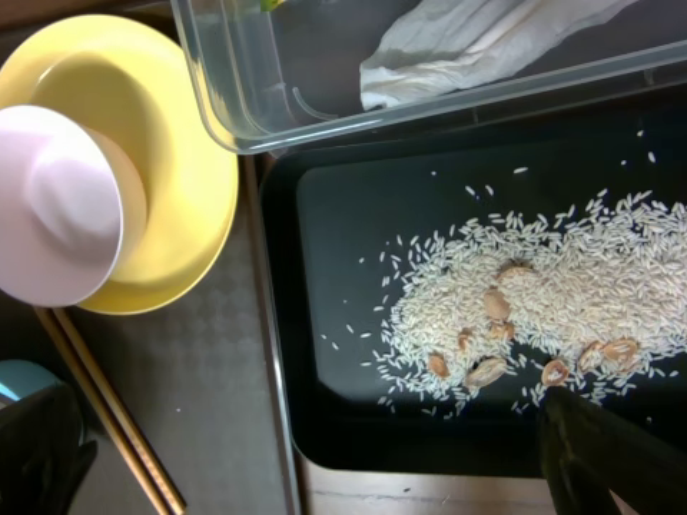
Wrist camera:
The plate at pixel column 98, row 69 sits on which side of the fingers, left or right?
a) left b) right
a
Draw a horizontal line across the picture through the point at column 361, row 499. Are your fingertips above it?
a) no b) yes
b
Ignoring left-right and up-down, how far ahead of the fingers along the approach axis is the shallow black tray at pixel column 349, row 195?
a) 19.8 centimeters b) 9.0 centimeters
a
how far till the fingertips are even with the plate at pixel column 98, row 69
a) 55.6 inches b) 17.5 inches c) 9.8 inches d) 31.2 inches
c
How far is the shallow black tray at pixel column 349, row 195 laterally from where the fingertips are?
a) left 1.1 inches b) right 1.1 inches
b
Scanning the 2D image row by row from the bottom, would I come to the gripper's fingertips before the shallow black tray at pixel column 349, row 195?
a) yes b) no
a
